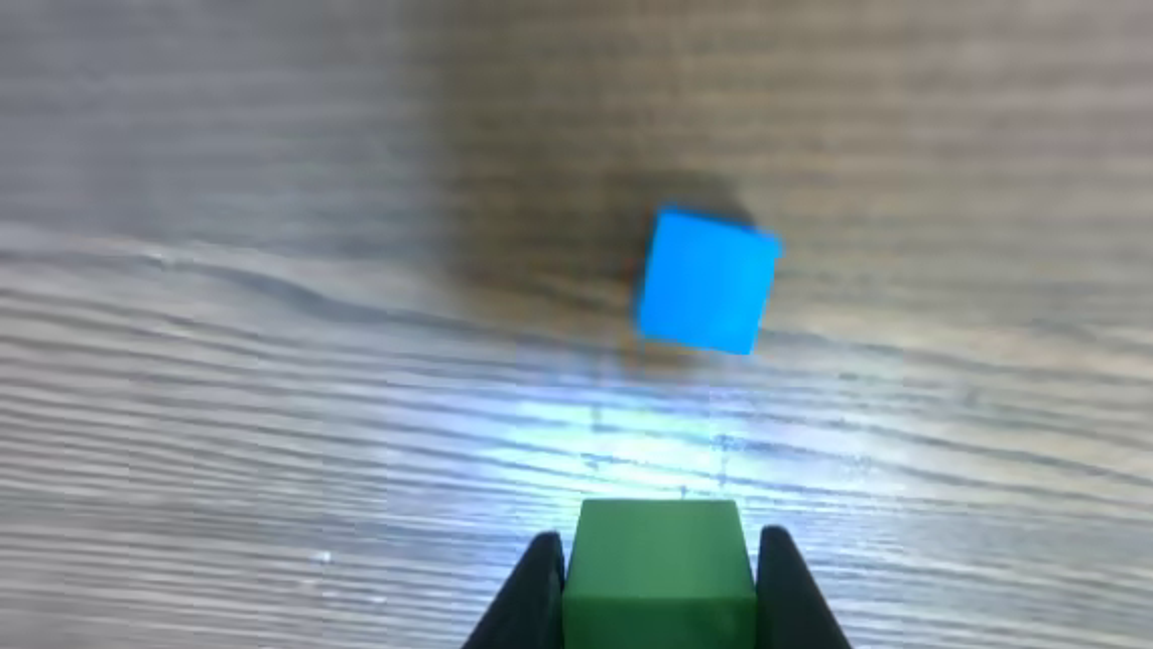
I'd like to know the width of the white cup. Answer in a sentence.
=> I don't see the white cup anywhere in the frame.
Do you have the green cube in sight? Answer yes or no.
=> Yes
